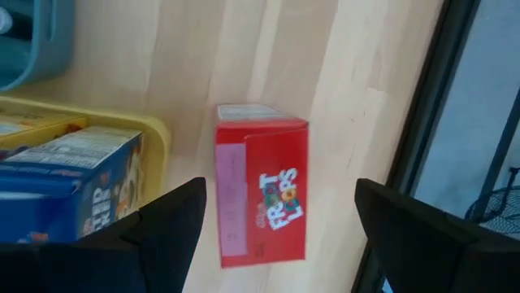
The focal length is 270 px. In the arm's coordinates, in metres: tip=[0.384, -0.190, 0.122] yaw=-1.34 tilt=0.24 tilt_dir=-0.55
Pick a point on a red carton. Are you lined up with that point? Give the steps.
Red carton: pixel (261, 137)
Spot straight below the gripper: (278, 182)
Error right in the picture ≈ -0.007 m
Error up in the picture ≈ 0.021 m
Picture right, in the arm's axes = (cos(yaw), sin(yaw)) = (cos(-1.34), sin(-1.34)) = (0.229, -0.973)
Picture up, in the arm's axes = (-sin(yaw), cos(yaw)) = (0.973, 0.229)
Move = error right × picture right + error up × picture up = -0.007 × (0.229, -0.973) + 0.021 × (0.973, 0.229) = (0.019, 0.012) m
Target = tip + move = (0.384, -0.190) + (0.019, 0.012) = (0.403, -0.178) m
Distance to move = √(0.019² + 0.012²) = 0.022 m
Lined up (within 0.02 m)? 0.022 ≥ 0.02, so no
